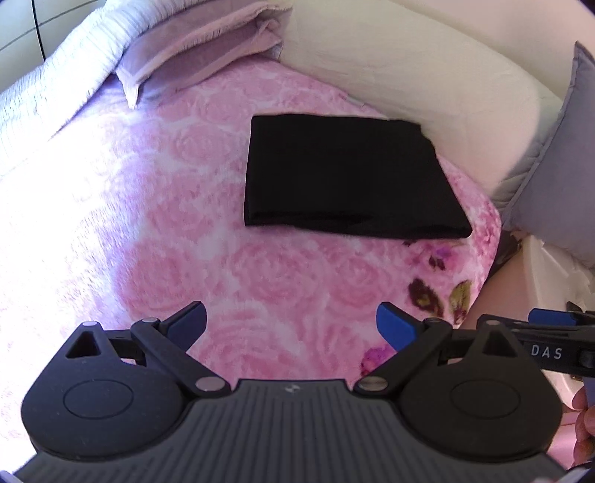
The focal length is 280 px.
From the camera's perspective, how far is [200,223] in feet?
1.27

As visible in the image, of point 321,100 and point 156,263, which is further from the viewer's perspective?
point 321,100

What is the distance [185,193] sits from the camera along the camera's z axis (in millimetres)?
414

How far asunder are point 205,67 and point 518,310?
2.926ft

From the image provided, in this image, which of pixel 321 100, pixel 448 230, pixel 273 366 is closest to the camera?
pixel 273 366

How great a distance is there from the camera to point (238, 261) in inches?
14.14

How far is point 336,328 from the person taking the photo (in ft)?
1.05

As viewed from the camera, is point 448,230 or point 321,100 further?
point 321,100

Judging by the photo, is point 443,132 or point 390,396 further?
point 443,132

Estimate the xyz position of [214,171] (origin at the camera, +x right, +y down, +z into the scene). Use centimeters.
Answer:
(-13.5, -12.2, 44.4)

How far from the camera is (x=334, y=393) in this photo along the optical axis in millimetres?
60

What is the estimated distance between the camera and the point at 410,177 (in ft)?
1.37

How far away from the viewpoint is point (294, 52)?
0.63 m

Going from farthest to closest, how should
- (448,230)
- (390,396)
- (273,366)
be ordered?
1. (448,230)
2. (273,366)
3. (390,396)

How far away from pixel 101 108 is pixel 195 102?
0.907 feet

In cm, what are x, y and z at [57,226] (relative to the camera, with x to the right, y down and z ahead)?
(-42.5, -3.3, 36.0)

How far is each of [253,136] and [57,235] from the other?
1.276 ft

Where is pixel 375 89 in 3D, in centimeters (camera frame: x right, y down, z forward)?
(18.1, -35.3, 54.5)

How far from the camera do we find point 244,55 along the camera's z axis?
674 mm

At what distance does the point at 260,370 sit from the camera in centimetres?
28.6

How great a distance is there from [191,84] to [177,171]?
313 mm

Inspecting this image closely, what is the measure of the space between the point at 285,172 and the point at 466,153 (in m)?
0.39

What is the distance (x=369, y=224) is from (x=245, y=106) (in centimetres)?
38.9
